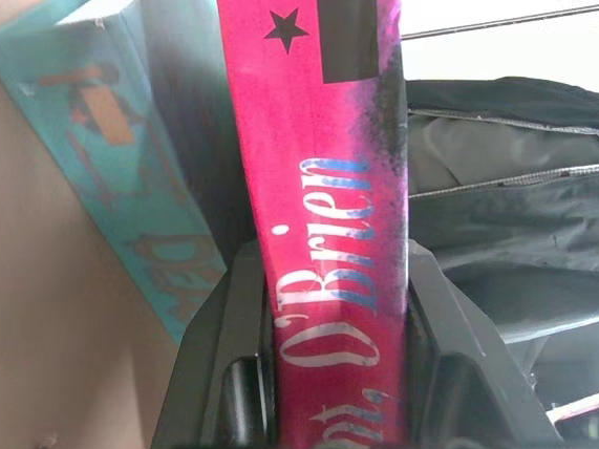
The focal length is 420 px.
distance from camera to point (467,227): 56 centimeters
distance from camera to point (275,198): 6 centimeters
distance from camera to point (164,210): 10 centimeters
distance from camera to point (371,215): 6 centimeters
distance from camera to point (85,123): 8 centimeters
